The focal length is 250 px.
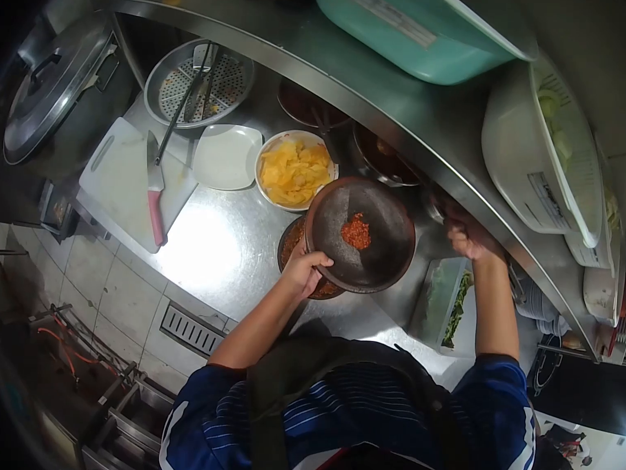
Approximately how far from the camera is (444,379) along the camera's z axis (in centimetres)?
60.8

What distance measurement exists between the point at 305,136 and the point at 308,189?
0.119 metres

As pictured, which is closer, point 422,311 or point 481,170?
point 481,170

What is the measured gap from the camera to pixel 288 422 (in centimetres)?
17.6

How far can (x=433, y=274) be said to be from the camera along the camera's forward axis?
0.581 meters

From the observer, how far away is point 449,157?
0.204 m

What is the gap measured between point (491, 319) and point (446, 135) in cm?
30.1

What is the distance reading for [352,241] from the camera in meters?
0.427

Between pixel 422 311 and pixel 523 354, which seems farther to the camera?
pixel 523 354

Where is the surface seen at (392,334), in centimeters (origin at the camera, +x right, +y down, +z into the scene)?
(19.3, 25.1, 57.1)

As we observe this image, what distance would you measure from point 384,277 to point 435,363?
16.79 inches

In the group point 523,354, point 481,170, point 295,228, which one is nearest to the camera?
point 481,170

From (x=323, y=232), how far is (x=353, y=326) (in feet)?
0.888

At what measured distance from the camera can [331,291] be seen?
518 mm

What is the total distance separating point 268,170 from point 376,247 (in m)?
0.260

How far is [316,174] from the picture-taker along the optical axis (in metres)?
0.489

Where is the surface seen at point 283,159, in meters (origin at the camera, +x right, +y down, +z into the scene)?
(-0.062, -0.149, 0.484)

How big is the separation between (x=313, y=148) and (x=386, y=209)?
20.8 cm

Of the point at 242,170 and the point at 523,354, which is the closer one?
the point at 242,170

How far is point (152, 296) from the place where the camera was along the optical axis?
1.320m

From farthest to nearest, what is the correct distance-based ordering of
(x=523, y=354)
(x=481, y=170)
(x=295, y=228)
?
(x=523, y=354) → (x=295, y=228) → (x=481, y=170)

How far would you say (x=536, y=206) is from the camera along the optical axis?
0.530 feet

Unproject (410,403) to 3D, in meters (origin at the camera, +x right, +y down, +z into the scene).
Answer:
(0.093, 0.174, 0.199)
